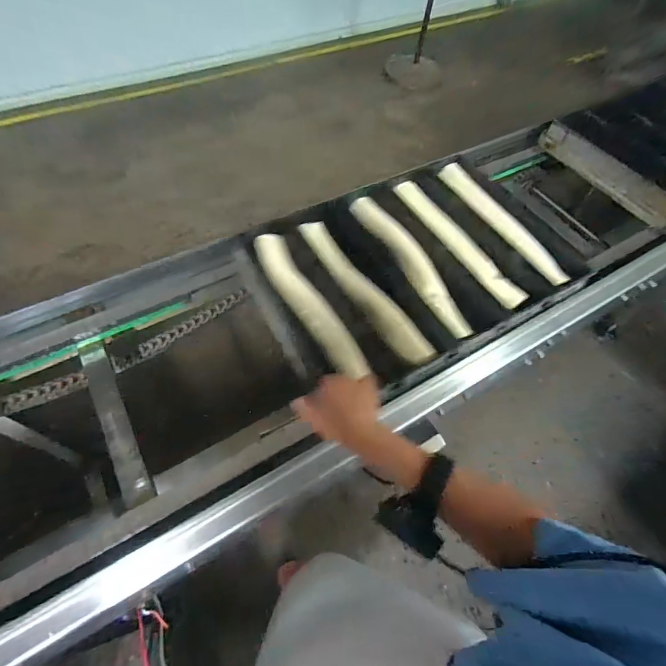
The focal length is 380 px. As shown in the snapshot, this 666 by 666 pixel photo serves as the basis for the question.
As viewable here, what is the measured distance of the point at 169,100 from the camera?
87.42 inches

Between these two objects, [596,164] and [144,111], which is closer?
[596,164]

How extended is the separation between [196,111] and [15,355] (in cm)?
209.9

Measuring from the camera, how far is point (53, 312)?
2.426 feet

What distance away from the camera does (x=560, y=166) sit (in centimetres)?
102.4

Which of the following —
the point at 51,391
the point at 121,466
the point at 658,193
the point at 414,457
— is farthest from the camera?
the point at 658,193

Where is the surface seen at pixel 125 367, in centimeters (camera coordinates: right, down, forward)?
(-41.6, 6.9, 76.8)

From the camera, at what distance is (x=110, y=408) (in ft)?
2.01

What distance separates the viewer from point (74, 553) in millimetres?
505

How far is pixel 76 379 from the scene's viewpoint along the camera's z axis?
2.395 feet

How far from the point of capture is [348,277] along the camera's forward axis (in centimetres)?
67.2

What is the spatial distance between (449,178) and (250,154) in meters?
2.02

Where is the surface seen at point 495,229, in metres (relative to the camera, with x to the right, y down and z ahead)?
(0.323, -0.205, 0.762)

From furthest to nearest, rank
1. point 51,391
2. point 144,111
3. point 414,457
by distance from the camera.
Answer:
point 144,111 > point 51,391 > point 414,457

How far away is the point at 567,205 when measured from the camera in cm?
107.6

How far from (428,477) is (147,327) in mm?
633

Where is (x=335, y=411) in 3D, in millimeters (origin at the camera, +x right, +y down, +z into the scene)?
(3, 92, 450)

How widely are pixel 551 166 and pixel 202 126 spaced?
6.793ft

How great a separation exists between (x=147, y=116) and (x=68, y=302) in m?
1.99

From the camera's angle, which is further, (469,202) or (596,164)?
(596,164)

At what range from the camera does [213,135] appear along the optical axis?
2393 mm

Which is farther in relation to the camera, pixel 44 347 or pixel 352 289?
pixel 44 347

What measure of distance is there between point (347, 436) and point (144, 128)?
2.51 meters
